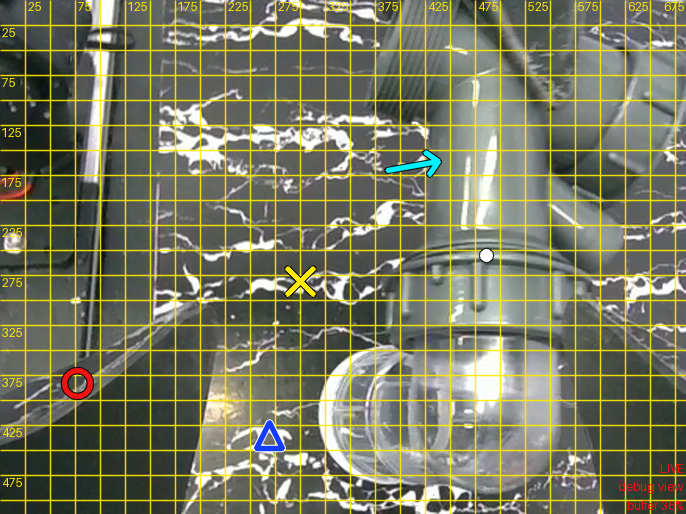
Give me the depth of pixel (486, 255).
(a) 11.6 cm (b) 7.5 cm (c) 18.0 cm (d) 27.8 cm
c
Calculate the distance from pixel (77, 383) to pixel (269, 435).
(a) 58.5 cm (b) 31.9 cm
b
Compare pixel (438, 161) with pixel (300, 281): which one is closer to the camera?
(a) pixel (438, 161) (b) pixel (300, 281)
a
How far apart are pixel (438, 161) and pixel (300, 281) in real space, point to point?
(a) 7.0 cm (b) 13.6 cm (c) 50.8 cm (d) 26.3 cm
d
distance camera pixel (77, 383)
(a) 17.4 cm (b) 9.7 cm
b
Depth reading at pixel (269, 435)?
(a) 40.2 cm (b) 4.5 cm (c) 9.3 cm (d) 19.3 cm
a
